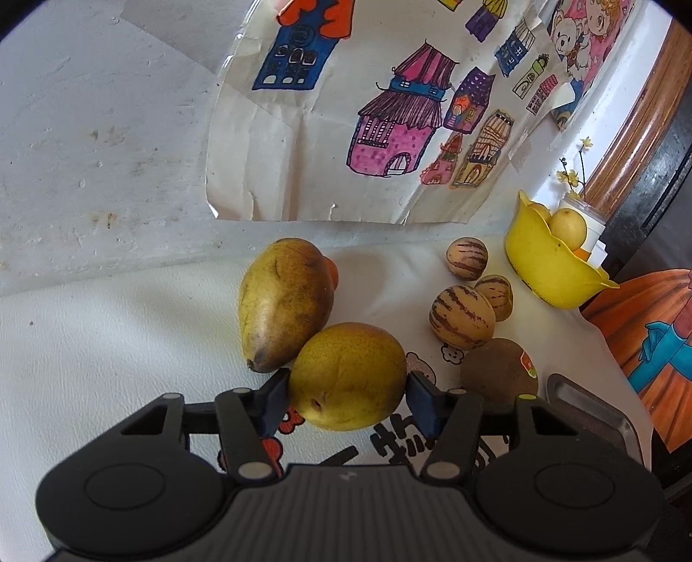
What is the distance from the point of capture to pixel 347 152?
19.8 cm

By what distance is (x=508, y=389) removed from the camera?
187 mm

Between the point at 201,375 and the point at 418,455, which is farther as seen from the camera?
the point at 418,455

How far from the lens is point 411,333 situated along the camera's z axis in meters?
0.241

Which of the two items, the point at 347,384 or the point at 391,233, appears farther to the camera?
the point at 391,233

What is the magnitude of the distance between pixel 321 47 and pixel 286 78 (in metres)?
0.026

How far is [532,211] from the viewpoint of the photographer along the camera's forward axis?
14.92 inches

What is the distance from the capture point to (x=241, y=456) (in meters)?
0.064

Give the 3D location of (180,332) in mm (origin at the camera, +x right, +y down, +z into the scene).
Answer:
(-90, 18, 155)

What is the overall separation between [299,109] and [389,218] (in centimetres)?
13.7

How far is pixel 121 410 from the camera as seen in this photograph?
0.369 feet

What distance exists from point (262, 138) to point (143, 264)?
10.5 centimetres

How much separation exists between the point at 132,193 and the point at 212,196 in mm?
48

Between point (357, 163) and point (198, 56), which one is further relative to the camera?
point (357, 163)

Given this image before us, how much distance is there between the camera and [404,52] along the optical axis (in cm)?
15.4

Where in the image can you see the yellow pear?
(348,376)

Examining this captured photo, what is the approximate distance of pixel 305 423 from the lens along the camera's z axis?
155mm

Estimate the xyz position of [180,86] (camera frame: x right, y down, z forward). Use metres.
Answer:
(-0.079, -0.100, 0.111)
